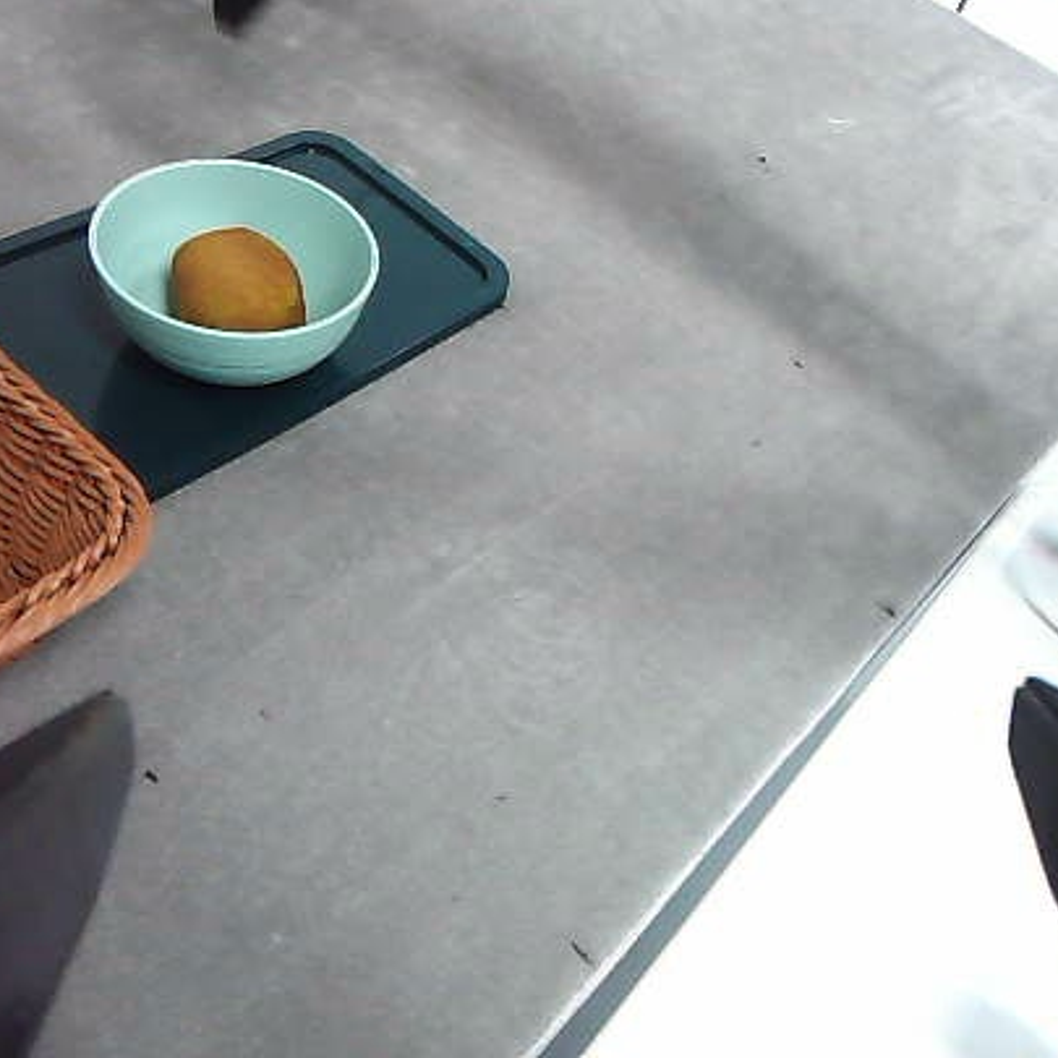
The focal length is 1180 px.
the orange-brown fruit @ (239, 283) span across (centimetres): 5.5
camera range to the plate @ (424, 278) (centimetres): 62.1
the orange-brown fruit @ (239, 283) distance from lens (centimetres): 51.6
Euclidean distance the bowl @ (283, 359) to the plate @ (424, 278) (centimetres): 13.5
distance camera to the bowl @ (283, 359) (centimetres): 50.4
